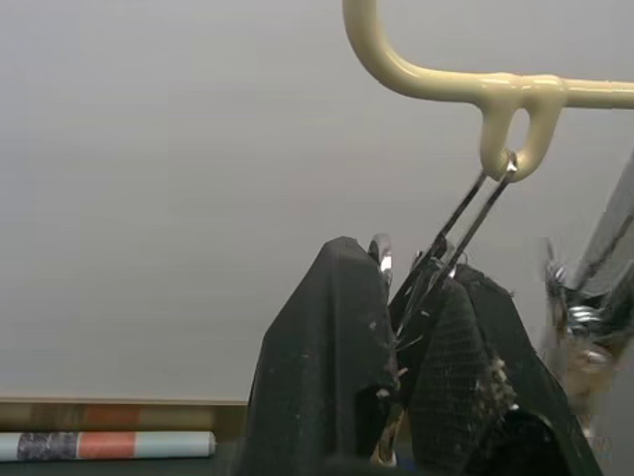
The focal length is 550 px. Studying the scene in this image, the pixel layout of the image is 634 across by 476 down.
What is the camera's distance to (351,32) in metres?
0.111

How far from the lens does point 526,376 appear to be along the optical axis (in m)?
0.067

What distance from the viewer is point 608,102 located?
0.418 feet

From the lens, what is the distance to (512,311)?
77 millimetres

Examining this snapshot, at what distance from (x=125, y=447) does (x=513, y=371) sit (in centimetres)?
101.7

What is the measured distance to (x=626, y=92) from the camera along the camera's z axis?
129 mm

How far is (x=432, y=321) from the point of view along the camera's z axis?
85mm

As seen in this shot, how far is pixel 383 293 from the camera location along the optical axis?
0.076 m

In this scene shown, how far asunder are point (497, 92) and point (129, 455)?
1.005 meters

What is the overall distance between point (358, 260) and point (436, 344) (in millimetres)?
17

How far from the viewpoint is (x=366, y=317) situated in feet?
0.235

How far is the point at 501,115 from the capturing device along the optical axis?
116mm

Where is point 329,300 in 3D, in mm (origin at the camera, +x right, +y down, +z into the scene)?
(2, 8, 75)

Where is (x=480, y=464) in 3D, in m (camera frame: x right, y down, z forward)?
(0.020, 0.027, 0.065)

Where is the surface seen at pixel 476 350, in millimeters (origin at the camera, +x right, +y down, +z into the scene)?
(21, 15, 70)

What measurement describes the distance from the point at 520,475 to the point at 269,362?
3.3cm
